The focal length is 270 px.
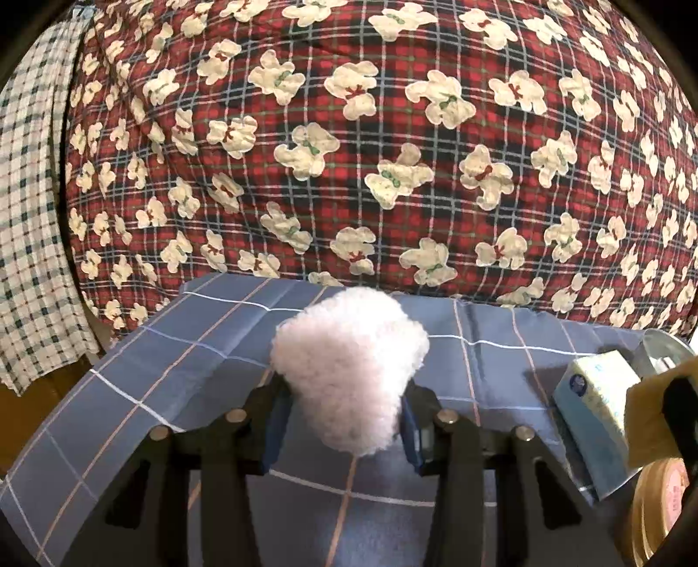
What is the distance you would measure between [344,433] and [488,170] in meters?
0.300

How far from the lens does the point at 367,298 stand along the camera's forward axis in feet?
0.402

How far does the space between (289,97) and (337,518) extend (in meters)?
0.389

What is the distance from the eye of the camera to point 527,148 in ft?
0.708

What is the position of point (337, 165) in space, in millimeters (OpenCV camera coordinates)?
(-4, -152, 278)

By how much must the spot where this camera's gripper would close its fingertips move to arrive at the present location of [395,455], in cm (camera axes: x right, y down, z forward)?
(3.7, 7.3, 2.8)

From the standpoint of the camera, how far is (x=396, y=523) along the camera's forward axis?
0.114 metres

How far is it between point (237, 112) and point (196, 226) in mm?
208

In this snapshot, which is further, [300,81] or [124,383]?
[300,81]

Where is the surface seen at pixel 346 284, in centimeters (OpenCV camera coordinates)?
(0.7, -2.0, 37.9)

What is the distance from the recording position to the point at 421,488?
0.135 meters

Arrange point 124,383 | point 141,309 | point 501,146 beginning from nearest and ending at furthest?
point 124,383
point 501,146
point 141,309

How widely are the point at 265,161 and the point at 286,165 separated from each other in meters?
0.030

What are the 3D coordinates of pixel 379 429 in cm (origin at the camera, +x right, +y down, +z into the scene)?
(1.3, 4.4, 8.1)

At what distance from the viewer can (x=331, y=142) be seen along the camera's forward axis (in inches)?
10.46

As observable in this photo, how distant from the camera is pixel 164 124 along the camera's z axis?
273 millimetres

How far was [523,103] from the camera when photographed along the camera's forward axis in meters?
0.188

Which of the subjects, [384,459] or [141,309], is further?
[141,309]

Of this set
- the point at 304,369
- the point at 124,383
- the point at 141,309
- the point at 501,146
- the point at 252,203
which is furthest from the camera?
the point at 141,309

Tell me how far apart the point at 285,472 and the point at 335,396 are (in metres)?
0.106

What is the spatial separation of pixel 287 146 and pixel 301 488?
1.091ft

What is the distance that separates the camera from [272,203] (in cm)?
32.4

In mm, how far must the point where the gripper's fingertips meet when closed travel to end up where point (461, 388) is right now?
140

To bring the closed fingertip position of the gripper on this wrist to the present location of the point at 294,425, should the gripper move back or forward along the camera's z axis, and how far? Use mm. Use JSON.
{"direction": "forward", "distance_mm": 48}

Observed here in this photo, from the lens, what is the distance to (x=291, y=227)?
343 mm

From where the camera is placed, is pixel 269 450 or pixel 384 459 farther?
pixel 384 459

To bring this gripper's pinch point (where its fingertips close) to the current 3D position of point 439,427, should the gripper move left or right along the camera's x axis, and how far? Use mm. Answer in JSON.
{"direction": "right", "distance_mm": 31}
